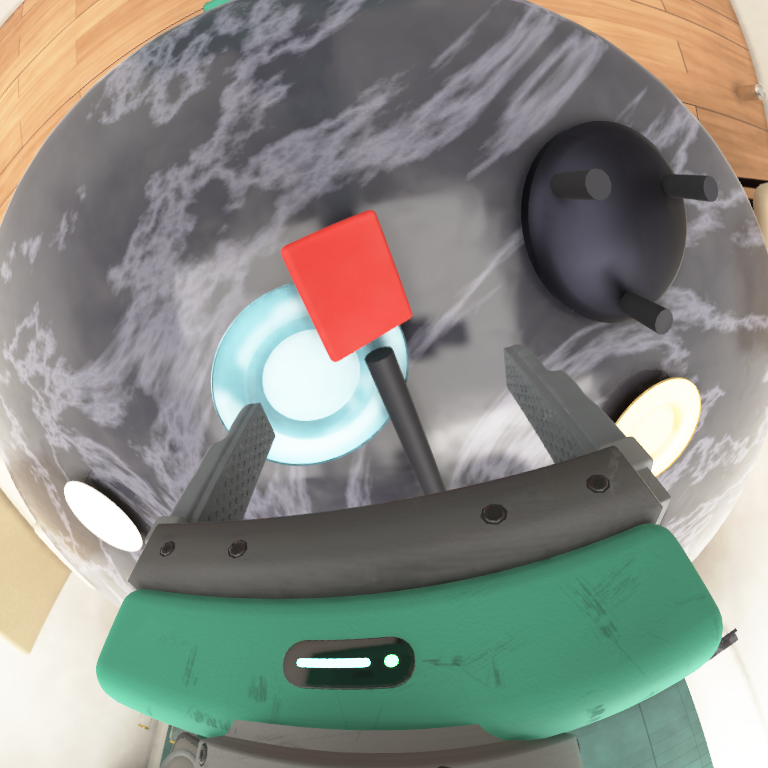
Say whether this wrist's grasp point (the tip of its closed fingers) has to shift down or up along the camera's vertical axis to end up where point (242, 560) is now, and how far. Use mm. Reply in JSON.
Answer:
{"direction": "down", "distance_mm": 30}

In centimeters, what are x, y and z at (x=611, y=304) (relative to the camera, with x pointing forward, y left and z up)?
(16.5, -13.0, 4.5)

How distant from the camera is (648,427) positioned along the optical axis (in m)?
0.221

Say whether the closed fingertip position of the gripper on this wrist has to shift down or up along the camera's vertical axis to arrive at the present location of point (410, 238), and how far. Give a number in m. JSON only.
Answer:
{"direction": "up", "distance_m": 0.079}

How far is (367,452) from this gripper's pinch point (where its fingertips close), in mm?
90

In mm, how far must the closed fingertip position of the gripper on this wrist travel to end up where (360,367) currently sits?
48

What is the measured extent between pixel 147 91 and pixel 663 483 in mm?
522

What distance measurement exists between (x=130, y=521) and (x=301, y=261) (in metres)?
0.314

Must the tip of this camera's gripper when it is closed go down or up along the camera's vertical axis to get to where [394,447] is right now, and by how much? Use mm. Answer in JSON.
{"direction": "down", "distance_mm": 38}

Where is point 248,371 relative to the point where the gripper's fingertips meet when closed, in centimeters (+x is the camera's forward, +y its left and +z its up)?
(1.1, 6.7, 1.1)

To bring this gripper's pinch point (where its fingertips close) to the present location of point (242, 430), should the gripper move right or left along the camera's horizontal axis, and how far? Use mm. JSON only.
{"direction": "left", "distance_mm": 57}

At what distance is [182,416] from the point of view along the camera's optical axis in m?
0.218

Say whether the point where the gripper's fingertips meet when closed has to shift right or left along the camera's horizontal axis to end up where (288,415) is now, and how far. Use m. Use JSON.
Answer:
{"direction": "left", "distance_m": 0.053}

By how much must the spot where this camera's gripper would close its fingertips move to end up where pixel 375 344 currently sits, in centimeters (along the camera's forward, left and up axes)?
(3.4, 0.4, 2.6)

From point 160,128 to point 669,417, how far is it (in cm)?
40.9

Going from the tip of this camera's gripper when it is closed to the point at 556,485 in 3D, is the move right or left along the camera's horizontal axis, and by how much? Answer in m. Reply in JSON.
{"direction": "right", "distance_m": 0.033}

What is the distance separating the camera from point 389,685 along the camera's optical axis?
0.032 metres

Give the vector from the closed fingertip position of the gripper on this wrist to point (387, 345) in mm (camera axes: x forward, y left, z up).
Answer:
(37, -3, 26)

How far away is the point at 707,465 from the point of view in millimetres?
258

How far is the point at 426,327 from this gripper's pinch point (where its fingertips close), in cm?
5.7
